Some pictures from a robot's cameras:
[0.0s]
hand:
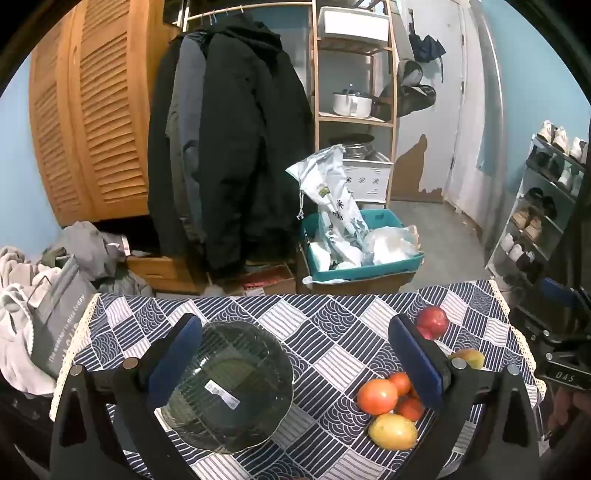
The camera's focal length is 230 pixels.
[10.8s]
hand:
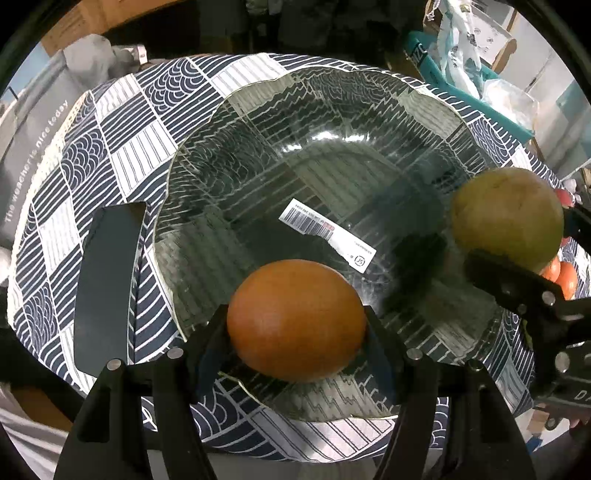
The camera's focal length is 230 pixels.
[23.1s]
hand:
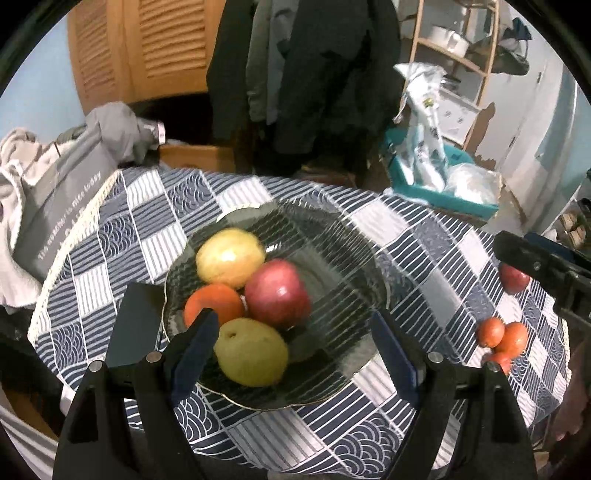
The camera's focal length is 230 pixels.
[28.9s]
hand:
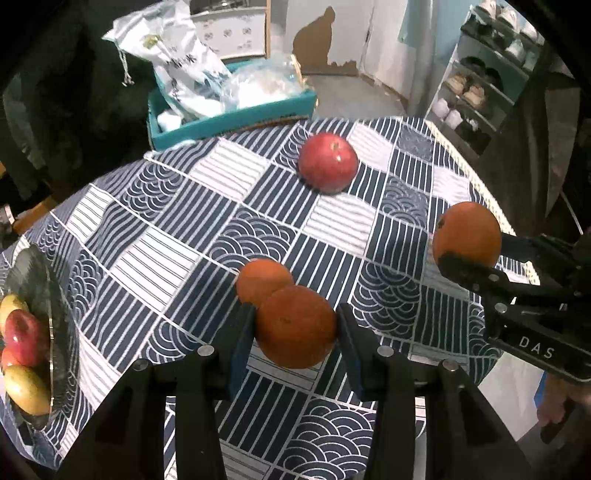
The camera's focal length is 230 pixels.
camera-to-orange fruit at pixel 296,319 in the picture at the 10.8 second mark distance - 82 mm
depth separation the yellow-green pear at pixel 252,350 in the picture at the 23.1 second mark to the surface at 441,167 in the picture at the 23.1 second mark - 302 mm
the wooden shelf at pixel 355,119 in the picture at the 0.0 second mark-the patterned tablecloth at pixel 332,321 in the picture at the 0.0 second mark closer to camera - The patterned tablecloth
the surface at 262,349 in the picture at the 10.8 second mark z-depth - 82 mm
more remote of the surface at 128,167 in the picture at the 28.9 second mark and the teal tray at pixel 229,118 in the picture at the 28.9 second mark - The teal tray at pixel 229,118 in the picture at the 28.9 second mark
